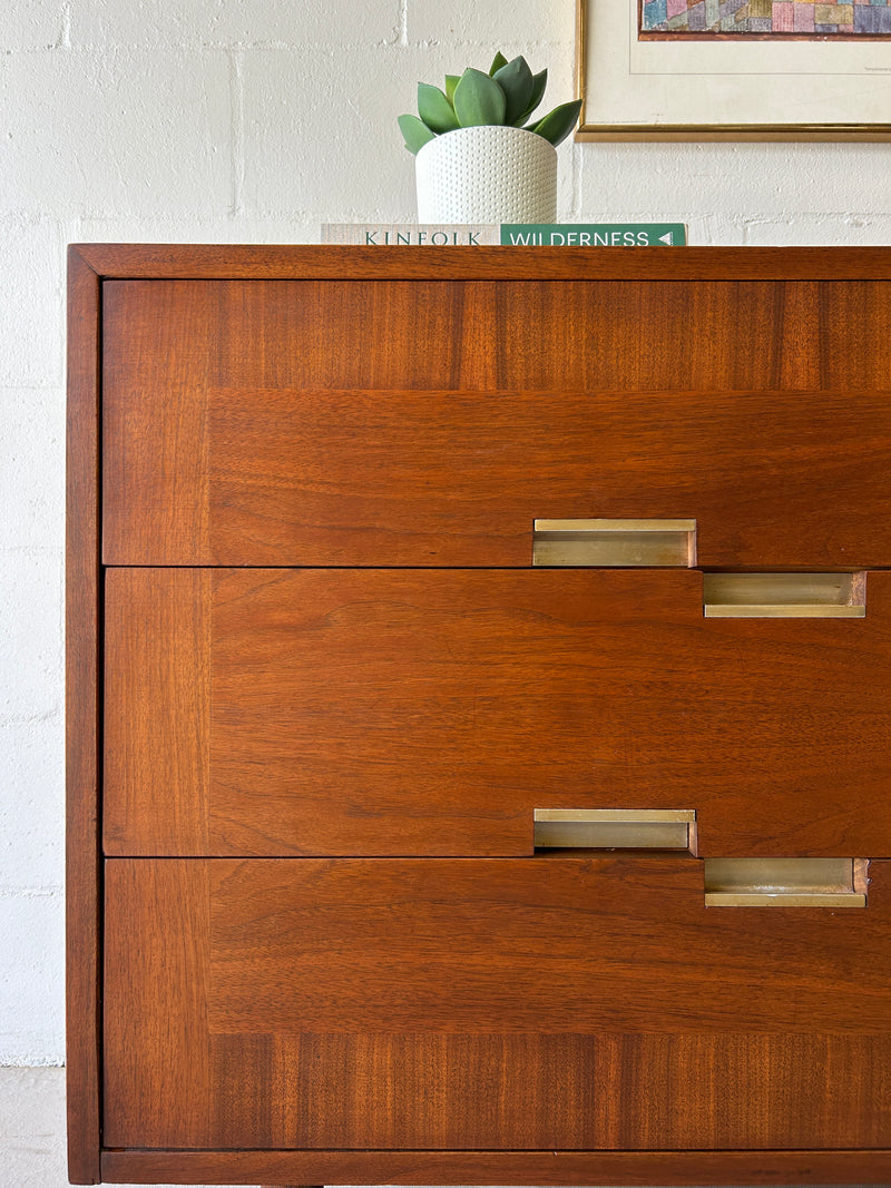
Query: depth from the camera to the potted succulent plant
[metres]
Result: 1.085 m
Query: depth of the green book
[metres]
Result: 1.047 m
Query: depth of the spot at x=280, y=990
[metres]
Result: 0.960 m
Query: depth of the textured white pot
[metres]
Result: 1.087 m
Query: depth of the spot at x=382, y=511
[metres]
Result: 0.962 m
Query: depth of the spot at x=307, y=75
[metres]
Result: 1.358 m
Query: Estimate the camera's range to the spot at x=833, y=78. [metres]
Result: 1.341 m
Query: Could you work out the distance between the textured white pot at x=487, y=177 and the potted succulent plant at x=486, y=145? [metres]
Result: 0.025 m
